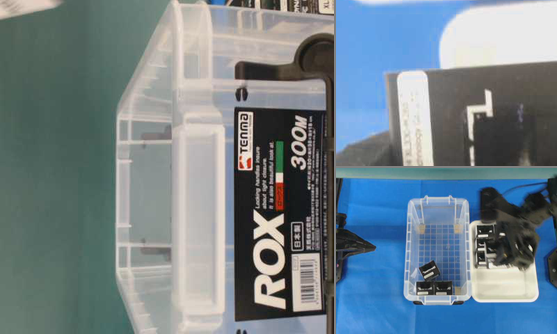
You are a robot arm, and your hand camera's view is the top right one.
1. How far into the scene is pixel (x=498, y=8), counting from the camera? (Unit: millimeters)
412 millimeters
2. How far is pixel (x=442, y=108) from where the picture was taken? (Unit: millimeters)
132 millimeters
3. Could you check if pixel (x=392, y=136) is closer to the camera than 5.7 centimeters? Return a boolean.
false
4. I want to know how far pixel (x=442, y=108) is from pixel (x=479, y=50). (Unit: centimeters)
29.0 centimeters
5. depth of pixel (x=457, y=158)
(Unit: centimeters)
13.2 centimeters
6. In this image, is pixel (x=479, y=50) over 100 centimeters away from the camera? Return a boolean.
false
